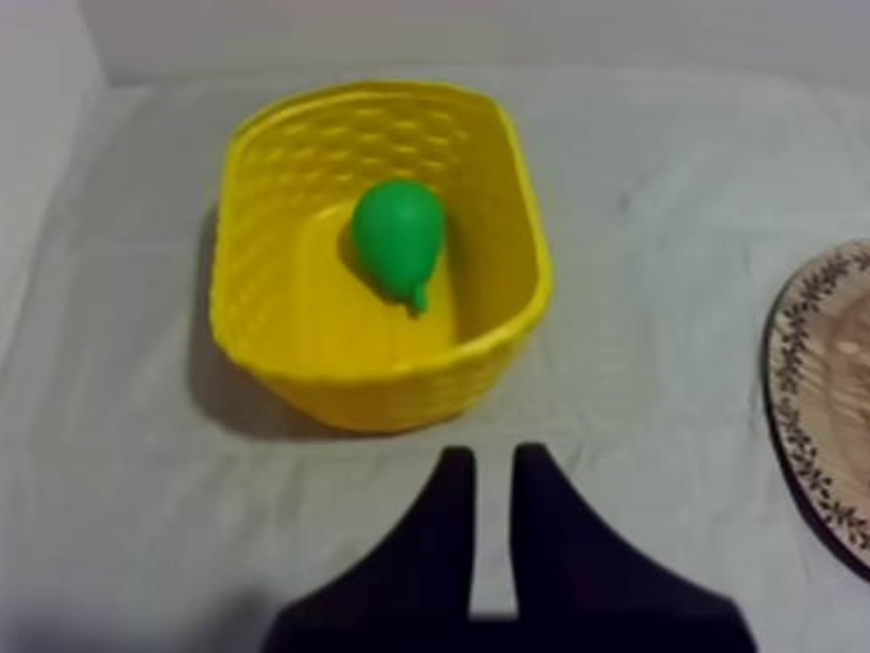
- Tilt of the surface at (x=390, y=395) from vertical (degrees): 7
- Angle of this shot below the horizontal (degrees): 59
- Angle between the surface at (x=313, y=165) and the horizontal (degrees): 84
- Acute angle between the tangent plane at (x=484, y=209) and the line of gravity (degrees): 15
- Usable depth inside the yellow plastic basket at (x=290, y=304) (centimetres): 11
